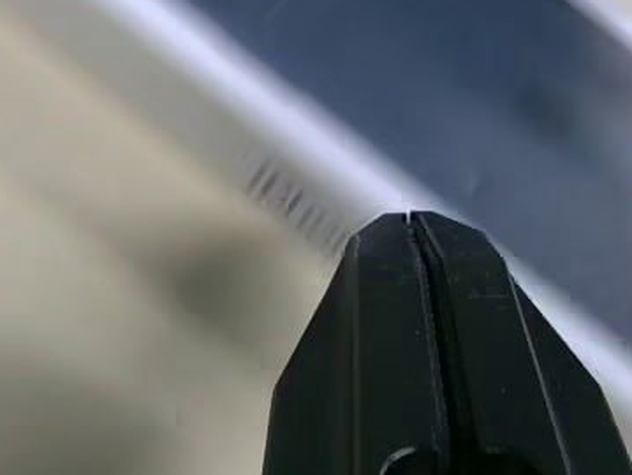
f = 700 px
How much distance separates the camera from pixel (511,116)? -> about 13.3 cm
If you stretched a string from pixel (631,255) straight to pixel (520,210), how long would it be? -> about 2.4 cm
Checking: how far is pixel (308,226) from pixel (145,185)? -> about 3.1 cm
